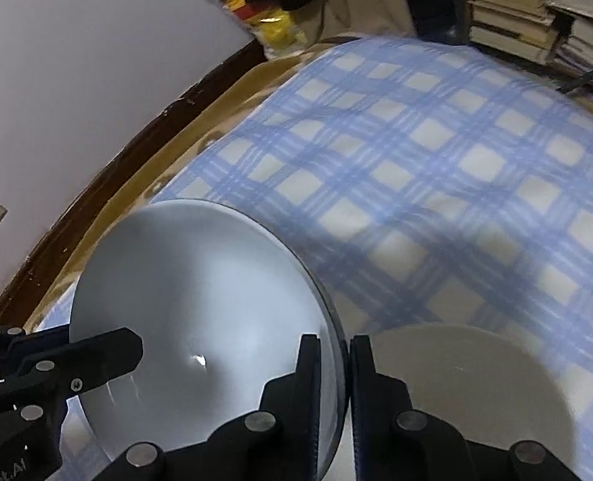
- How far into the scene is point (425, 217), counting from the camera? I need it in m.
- 0.258 m
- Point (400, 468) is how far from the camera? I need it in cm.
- 6.5 cm
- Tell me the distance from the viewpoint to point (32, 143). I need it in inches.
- 33.0 in
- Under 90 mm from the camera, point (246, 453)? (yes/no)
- Yes
